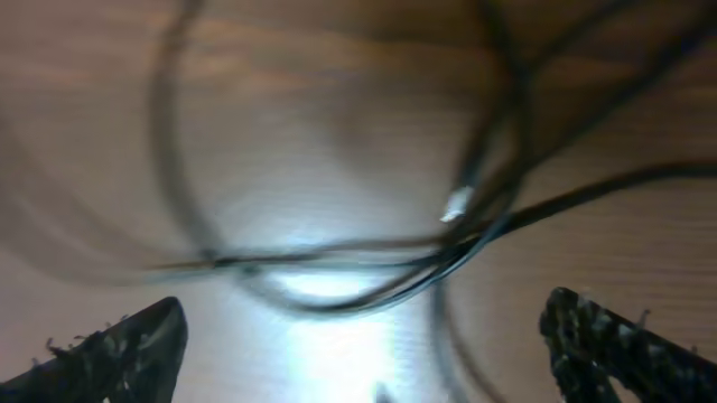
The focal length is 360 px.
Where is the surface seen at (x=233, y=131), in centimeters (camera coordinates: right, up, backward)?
(-5.7, 3.2, -17.1)

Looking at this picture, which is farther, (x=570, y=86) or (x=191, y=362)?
(x=191, y=362)

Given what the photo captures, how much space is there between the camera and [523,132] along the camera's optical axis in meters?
0.156

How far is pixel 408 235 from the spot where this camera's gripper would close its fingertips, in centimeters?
8.2

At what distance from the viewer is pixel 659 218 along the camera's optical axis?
15.6 cm

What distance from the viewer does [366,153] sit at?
0.543 ft

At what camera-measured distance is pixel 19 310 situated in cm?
20.5

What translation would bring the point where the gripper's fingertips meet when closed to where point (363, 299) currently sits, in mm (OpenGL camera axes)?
(4, -14, -85)

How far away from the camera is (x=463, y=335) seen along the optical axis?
6.97 inches

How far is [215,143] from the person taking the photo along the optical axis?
0.567 feet

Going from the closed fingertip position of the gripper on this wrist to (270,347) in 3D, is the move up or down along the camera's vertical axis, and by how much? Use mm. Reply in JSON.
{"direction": "down", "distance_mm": 43}

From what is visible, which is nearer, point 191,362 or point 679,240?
point 679,240

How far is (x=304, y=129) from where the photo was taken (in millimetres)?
167

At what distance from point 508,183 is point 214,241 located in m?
0.143

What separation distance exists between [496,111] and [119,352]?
152 mm

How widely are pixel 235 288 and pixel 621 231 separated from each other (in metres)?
0.184

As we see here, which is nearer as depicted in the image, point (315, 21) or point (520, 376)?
point (315, 21)

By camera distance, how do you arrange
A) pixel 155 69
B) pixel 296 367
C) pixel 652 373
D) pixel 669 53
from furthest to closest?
pixel 296 367
pixel 155 69
pixel 669 53
pixel 652 373

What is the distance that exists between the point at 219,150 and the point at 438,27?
113mm

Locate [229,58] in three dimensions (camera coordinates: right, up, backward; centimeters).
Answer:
(-5.7, 6.4, -16.4)

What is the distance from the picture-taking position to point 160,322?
0.085 m

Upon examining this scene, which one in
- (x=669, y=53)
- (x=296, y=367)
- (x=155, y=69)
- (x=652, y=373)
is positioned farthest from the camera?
(x=296, y=367)

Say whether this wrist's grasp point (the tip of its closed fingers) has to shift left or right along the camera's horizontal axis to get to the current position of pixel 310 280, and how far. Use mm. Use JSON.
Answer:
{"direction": "left", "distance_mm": 22}

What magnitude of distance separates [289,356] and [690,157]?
0.672ft

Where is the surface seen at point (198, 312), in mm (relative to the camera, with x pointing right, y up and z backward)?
(-83, -60, -192)

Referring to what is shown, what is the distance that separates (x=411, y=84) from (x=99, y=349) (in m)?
0.139

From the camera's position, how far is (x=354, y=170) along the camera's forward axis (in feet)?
0.550
